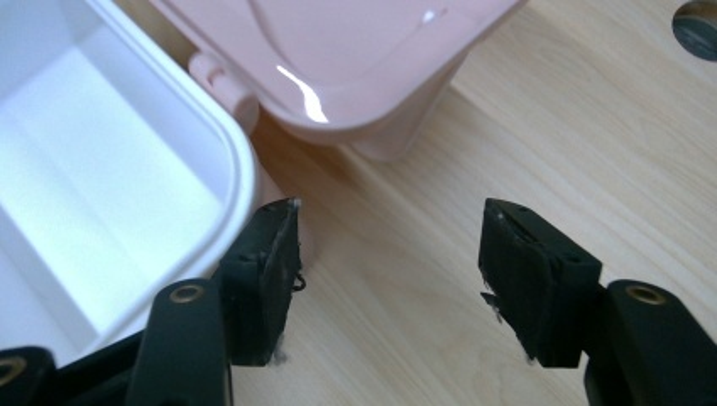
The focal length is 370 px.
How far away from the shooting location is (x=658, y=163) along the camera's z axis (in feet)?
0.717

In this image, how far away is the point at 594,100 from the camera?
0.230m

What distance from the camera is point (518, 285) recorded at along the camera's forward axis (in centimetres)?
8.1

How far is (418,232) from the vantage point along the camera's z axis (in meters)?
0.214

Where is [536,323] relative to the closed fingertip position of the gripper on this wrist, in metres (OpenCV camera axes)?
(0.027, 0.018, -0.039)

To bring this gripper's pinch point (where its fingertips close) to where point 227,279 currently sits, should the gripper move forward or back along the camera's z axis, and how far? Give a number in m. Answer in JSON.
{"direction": "back", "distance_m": 0.044}

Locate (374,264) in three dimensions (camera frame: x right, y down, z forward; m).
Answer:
(0.010, 0.035, 0.210)

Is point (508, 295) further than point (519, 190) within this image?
No

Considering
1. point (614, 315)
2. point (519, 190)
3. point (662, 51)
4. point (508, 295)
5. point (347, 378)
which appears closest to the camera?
point (614, 315)

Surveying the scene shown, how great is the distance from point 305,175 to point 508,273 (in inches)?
6.26

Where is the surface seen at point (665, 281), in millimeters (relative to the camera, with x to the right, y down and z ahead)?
(170, 44, 201)

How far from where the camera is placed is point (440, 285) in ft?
0.675

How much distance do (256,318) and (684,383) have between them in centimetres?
6.6

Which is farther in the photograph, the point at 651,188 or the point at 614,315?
the point at 651,188

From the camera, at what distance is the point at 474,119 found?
0.230 meters

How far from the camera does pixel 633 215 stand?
211 millimetres

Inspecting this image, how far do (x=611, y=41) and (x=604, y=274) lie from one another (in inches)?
6.08

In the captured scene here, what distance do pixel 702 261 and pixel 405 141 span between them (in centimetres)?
17.9

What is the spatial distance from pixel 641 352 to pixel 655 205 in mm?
208

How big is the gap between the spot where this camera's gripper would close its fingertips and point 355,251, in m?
0.103

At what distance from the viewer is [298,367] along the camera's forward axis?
0.198 meters

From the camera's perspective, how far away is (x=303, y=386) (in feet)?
0.642

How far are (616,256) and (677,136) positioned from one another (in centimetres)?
8.8

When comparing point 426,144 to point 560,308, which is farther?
point 426,144

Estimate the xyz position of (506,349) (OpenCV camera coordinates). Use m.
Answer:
(0.080, 0.079, 0.196)

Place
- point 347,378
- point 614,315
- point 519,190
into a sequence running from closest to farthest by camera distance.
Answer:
point 614,315, point 347,378, point 519,190

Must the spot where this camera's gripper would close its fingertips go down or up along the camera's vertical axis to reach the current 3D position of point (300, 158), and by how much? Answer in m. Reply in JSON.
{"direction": "up", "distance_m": 0.034}
